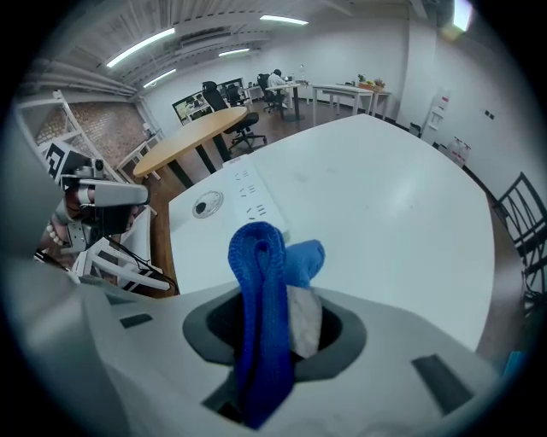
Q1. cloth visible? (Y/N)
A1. Y

